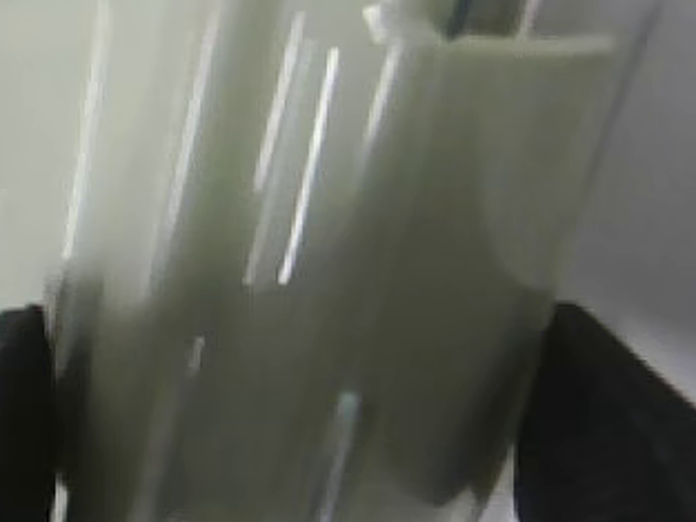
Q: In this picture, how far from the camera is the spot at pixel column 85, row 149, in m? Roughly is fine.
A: That's 0.11 m.
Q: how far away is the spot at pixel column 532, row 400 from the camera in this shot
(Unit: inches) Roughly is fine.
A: Estimated at 4 in.
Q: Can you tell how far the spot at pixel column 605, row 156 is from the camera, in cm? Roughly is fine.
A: Its depth is about 14 cm.
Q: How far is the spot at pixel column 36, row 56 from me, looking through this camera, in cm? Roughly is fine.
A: About 12 cm.
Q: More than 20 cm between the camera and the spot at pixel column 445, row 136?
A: nope
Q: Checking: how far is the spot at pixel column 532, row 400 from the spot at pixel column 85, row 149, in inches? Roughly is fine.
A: They're about 2 in apart.
